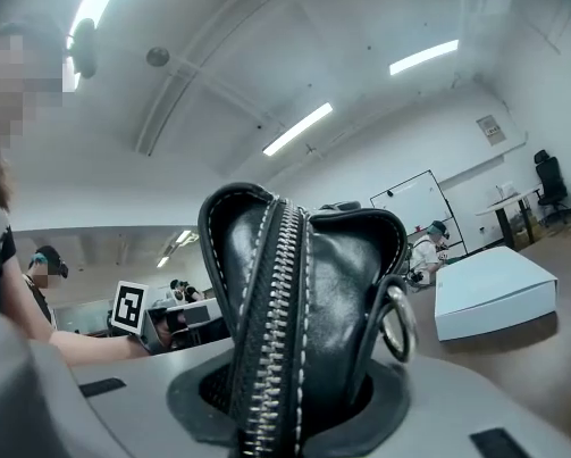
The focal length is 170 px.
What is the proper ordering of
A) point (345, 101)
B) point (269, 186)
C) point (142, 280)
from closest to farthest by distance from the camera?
point (345, 101) → point (269, 186) → point (142, 280)

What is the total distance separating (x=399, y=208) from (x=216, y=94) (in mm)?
3322

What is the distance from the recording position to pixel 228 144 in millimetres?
2919

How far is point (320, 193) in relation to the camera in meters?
3.664

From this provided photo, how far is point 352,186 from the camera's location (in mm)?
3259

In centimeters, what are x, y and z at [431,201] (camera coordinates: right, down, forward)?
(241.6, -51.0, 231.2)

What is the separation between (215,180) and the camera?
321.6 centimetres

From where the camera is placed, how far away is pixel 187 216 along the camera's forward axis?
2493mm

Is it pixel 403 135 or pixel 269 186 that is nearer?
pixel 403 135

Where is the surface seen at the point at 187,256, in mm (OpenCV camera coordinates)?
(-3567, 935, 5745)

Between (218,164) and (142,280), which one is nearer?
(218,164)

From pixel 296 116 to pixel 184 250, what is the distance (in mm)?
5572

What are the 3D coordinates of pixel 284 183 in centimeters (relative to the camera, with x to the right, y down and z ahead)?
(-3.2, -112.6, 420.3)

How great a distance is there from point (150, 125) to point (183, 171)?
93.3 cm

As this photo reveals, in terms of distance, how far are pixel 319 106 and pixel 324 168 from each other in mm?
1662

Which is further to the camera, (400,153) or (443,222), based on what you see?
(400,153)

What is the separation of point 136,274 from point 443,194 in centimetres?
875.2

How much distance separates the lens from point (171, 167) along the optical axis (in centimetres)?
251.8

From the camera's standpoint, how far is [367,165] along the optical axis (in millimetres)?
3089

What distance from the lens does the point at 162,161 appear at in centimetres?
241.0

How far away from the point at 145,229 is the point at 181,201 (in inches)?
27.02

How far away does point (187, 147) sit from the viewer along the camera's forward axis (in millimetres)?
2591

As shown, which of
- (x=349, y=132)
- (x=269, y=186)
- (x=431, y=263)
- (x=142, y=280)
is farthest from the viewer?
(x=142, y=280)
